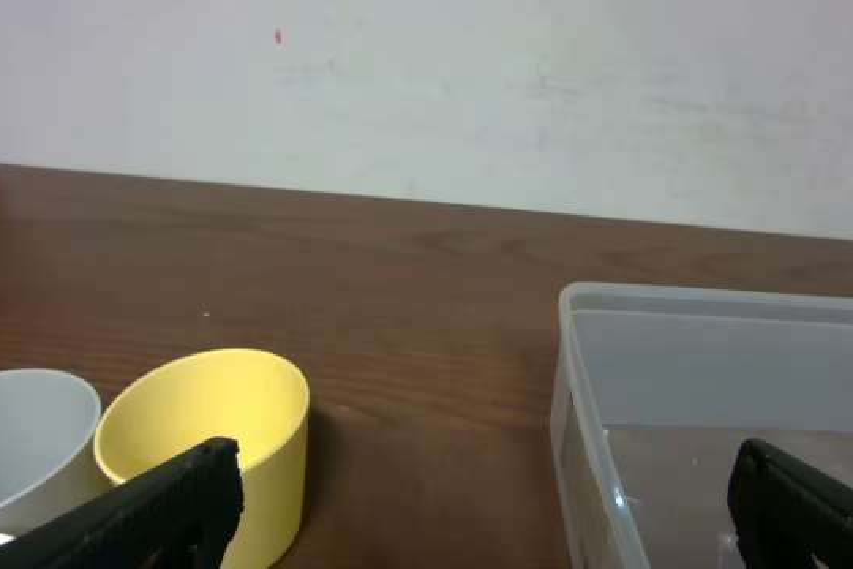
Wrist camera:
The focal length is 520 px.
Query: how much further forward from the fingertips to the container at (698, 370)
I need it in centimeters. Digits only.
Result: 18.6
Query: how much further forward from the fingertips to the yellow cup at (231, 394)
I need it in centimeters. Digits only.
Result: 12.2
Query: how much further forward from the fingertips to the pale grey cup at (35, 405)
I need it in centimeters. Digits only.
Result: 10.1
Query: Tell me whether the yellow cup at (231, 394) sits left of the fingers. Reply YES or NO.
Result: YES
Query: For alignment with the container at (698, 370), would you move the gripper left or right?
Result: right
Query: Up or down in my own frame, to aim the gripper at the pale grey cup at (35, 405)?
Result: down
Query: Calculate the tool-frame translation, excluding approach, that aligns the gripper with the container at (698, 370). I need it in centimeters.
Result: right by 13.3 / down by 11.1
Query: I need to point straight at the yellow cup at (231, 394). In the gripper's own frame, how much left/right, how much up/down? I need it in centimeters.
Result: left by 11.6 / down by 7.9
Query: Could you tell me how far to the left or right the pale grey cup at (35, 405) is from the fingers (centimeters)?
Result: left by 18.9
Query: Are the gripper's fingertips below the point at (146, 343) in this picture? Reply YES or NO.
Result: YES
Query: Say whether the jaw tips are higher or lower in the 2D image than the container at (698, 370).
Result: lower
